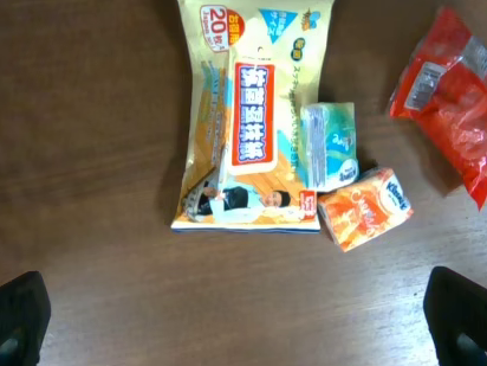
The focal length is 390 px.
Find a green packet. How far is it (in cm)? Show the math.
Pixel: (329, 130)
Endpoints: (328, 103), (330, 189)
Apparent size = sqrt((330 - 328)^2 + (189 - 103)^2) = 86 px
True size ≈ 7.2 cm
Depth = focal length * true size / apparent size = 390 * 7.2 / 86 = 32.7 cm
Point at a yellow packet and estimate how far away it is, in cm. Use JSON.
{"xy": [255, 21], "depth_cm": 29.7}
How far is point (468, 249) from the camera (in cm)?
39.2
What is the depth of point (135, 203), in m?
0.35
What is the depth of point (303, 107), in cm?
33.2
